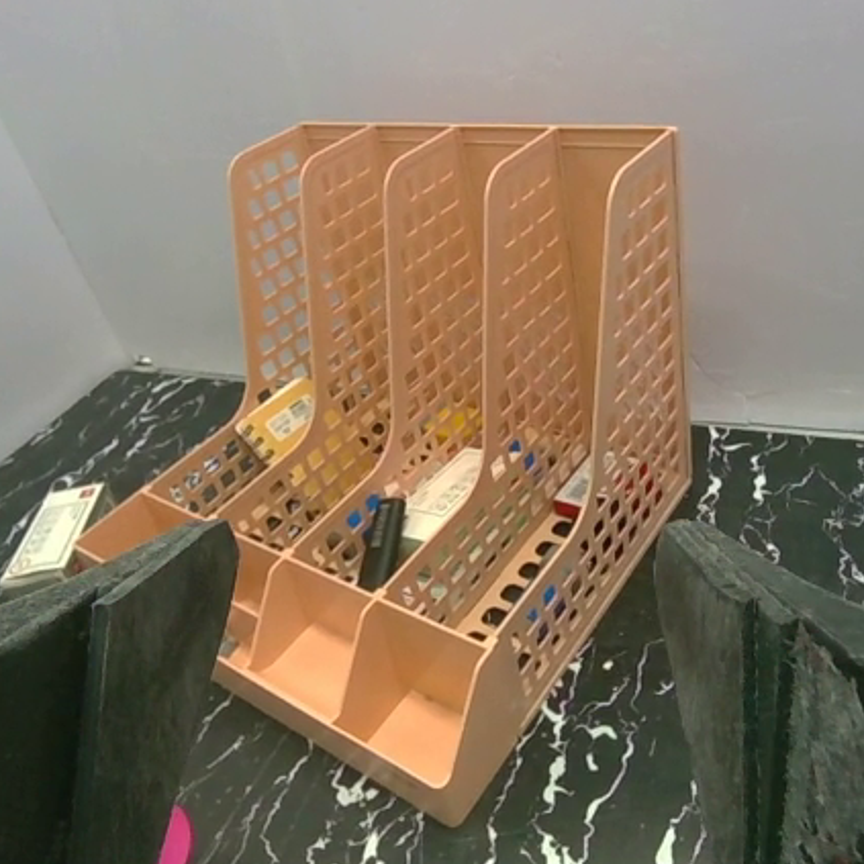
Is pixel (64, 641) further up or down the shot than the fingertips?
In the shot, pixel (64, 641) appears further down.
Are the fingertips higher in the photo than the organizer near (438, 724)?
Yes.
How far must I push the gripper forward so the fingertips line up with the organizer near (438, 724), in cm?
Around 9.9 cm forward.
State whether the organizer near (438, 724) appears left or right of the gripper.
The organizer near (438, 724)? left.
